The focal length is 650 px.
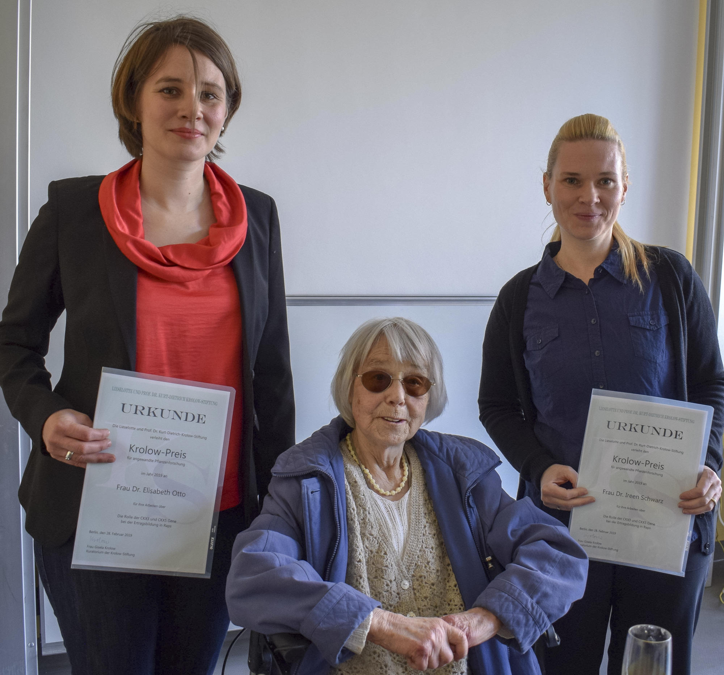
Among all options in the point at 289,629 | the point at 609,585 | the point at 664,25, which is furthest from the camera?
the point at 664,25

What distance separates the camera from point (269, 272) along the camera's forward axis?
5.45ft

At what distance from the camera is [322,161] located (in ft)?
9.23

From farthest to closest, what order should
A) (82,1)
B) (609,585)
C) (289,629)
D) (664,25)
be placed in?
1. (664,25)
2. (82,1)
3. (609,585)
4. (289,629)

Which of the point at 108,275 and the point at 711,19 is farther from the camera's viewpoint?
the point at 711,19

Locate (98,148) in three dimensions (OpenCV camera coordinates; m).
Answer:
(-1.02, -0.73, 2.51)

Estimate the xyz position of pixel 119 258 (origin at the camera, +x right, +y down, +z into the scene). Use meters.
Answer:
(-0.52, -0.17, 1.40)

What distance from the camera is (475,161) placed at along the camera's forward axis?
120 inches

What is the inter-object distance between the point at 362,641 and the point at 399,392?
612 mm

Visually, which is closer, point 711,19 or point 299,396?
point 299,396

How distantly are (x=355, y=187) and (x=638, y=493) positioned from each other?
1.81m

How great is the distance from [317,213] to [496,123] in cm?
99

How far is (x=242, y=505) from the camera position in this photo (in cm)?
159

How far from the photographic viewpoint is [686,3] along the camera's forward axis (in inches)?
133

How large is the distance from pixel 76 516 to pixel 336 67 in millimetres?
2156

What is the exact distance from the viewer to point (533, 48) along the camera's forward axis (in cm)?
312

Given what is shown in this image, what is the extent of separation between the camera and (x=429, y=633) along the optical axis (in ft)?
4.46

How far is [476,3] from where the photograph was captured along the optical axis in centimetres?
300

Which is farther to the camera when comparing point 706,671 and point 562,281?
point 706,671

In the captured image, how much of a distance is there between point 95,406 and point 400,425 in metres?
0.74

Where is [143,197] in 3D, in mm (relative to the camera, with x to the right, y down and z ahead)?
(-513, -328, 1521)

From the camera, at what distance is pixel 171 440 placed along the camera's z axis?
1427 millimetres

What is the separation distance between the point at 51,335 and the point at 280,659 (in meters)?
1.68
